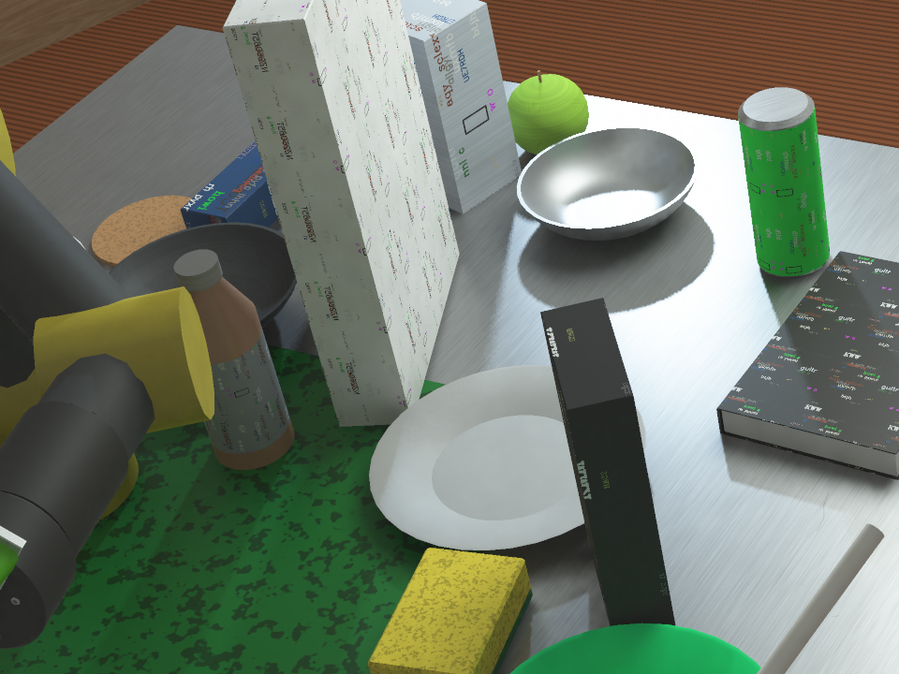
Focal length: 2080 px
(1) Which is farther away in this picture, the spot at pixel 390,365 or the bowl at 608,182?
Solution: bowl at 608,182
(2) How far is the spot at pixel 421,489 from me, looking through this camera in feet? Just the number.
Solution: 4.5
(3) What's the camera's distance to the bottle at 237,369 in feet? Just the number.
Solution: 4.6
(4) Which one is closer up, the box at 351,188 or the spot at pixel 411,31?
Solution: box at 351,188
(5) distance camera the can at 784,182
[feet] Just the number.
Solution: 4.8
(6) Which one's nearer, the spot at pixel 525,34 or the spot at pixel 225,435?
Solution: spot at pixel 225,435
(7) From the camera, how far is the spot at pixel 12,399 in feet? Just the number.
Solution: 4.5
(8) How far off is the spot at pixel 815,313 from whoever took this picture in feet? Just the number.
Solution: 4.7
